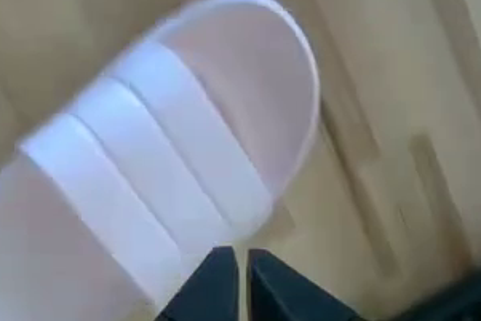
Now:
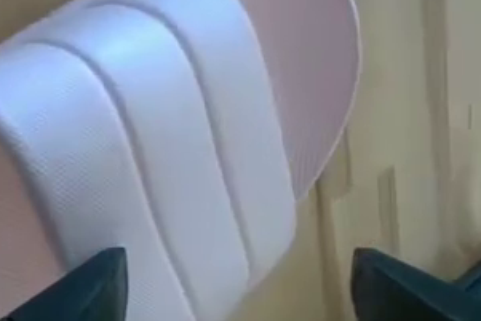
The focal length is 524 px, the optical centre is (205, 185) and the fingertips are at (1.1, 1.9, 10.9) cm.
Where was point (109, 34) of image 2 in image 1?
[97, 105]
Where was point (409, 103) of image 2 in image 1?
[432, 73]
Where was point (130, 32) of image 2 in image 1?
[109, 103]
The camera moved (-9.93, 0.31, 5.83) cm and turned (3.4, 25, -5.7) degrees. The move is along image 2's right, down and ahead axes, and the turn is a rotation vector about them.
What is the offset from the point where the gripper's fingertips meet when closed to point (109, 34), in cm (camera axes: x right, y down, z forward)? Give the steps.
Match in image 1: (97, 105)
Lens distortion: small
Corrected for the turn = (97, 105) rotated by (-3.4, -25, 5.7) degrees = (-172, 98)
Shift in x = -172 − 109 = -281 px
Pixels from centre = -172 − 205 = -377 px
Depth = (focal length × move right − pixels from centre × move ahead) ÷ shift = (524 × (-9.93) − (-377) × 5.83) ÷ (-281) = (-5203.32 − (-2197.91)) ÷ (-281) = -3005.41 ÷ (-281) = 10.7 cm
Right of the camera = (x − centre x) × depth ÷ focal length = (109 − 205) × 10.7 ÷ 524 = -2.0 cm
Down from the camera = (y − centre y) × depth ÷ focal length = (34 − 185) × 10.7 ÷ 524 = -3.1 cm
Offset = (right, down, depth) − fingertips = (-2.0, -3.1, 10.7) − (1.1, 1.9, 10.9) = (-3.1, -5.0, -0.2) cm
Between the fingers? no
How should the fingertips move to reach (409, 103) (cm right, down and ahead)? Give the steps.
Match in image 1: (432, 73)
Lens distortion: small
Corrected for the turn = (432, 73) rotated by (-3.4, -25, 5.7) degrees = (197, 124)
Shift in x = 197 − 409 = -212 px
Pixels from centre = 197 − 205 = -8 px
Depth = (focal length × move right − pixels from centre × move ahead) ÷ shift = (524 × (-9.93) − (-8) × 5.83) ÷ (-212) = (-5203.32 − (-46.64)) ÷ (-212) = -5156.68 ÷ (-212) = 24.3 cm
Right of the camera = (x − centre x) × depth ÷ focal length = (409 − 205) × 24.3 ÷ 524 = 9.5 cm
Down from the camera = (y − centre y) × depth ÷ focal length = (103 − 185) × 24.3 ÷ 524 = -3.8 cm
Offset = (right, down, depth) − fingertips = (9.5, -3.8, 24.3) − (1.1, 1.9, 10.9) = (8.4, -5.7, 13.4) cm
Between the fingers? no
